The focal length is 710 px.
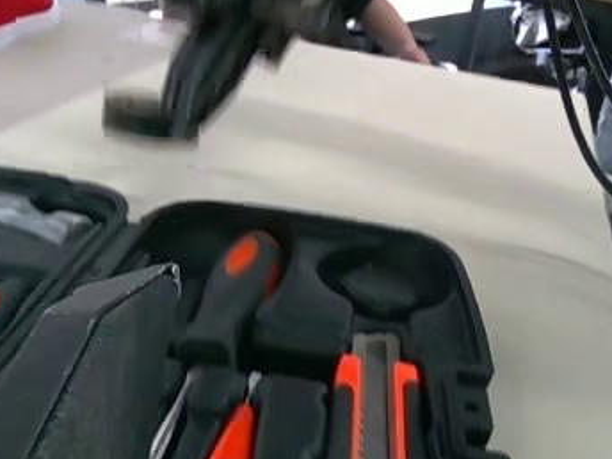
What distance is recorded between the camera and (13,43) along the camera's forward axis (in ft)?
2.13

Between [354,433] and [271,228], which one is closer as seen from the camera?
[354,433]

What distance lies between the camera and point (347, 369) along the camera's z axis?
23.4 cm

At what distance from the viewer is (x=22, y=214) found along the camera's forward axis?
0.30m

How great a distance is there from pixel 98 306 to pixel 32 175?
0.865 feet

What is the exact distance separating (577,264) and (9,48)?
0.51 metres

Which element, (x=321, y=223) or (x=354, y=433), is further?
(x=321, y=223)

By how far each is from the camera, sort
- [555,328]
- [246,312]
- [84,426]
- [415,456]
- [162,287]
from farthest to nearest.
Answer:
1. [555,328]
2. [246,312]
3. [415,456]
4. [162,287]
5. [84,426]

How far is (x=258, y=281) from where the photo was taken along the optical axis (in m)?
0.27

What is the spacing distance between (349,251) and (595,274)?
5.58 inches

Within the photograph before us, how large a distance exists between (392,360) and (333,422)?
0.136 ft

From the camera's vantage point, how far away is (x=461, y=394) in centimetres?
22.1

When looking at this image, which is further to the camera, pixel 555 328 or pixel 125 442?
pixel 555 328

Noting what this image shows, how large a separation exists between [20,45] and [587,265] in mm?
526

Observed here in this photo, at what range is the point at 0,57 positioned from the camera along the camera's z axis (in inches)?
23.89

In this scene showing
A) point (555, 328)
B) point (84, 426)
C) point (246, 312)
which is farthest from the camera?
point (555, 328)

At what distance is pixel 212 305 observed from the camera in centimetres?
25.5

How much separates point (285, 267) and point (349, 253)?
0.107 feet

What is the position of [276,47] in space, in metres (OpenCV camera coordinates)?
(-0.013, -0.085, 0.333)

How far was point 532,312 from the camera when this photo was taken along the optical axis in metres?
0.32

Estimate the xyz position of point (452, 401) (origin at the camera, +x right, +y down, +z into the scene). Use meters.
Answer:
(0.046, 0.054, 0.216)

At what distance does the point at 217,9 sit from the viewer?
308 millimetres

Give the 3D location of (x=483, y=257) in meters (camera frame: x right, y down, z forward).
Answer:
(0.092, 0.014, 0.362)
